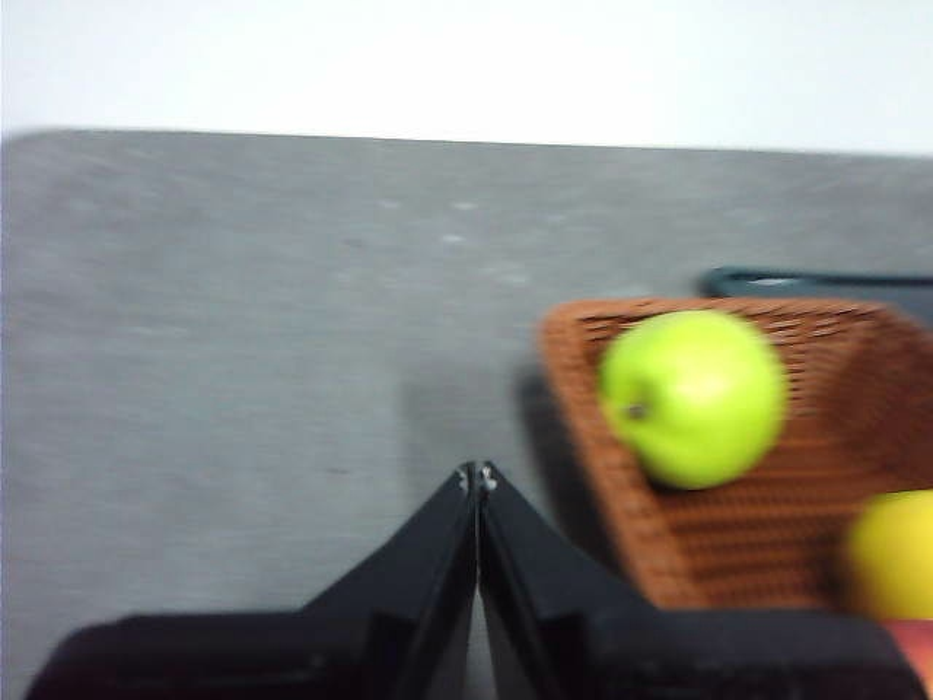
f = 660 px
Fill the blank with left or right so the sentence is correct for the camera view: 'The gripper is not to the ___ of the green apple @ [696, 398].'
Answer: Right.
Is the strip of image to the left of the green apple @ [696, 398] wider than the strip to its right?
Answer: Yes.
